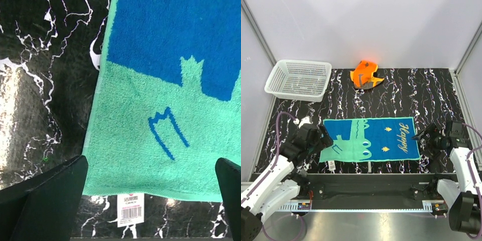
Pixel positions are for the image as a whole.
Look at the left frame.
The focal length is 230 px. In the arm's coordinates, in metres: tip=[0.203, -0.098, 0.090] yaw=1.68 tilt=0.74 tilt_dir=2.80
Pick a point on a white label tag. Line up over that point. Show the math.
White label tag: at (130, 208)
Spot straight below the gripper: (121, 137)
Error right in the image ≈ 0.009 m
Error up in the image ≈ -0.081 m
Image right, in the arm's axes = (cos(yaw), sin(yaw)) = (cos(1.68), sin(1.68)) = (-0.109, 0.994)
Image up, in the arm's axes = (-sin(yaw), cos(yaw)) = (-0.994, -0.109)
Move = error right × image right + error up × image up = 0.009 × (-0.109, 0.994) + (-0.081) × (-0.994, -0.109) = (0.080, 0.018) m
New position = tip + move = (0.203, -0.098) + (0.080, 0.018) = (0.283, -0.080) m
Distance to move = √(0.080² + 0.018²) = 0.082 m
Already lined up (within 0.02 m)? 0.082 ≥ 0.02, so no
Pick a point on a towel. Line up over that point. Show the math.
Towel: at (200, 109)
Spot straight below the gripper: (121, 137)
Error right in the image ≈ 0.088 m
Error up in the image ≈ 0.026 m
Image right, in the arm's axes = (cos(yaw), sin(yaw)) = (cos(1.68), sin(1.68)) = (-0.109, 0.994)
Image up, in the arm's axes = (-sin(yaw), cos(yaw)) = (-0.994, -0.109)
Move = error right × image right + error up × image up = 0.088 × (-0.109, 0.994) + 0.026 × (-0.994, -0.109) = (-0.035, 0.085) m
New position = tip + move = (0.203, -0.098) + (-0.035, 0.085) = (0.168, -0.013) m
Distance to move = √((-0.035)² + 0.085²) = 0.092 m
Already lined up (within 0.02 m)? 0.092 ≥ 0.02, so no
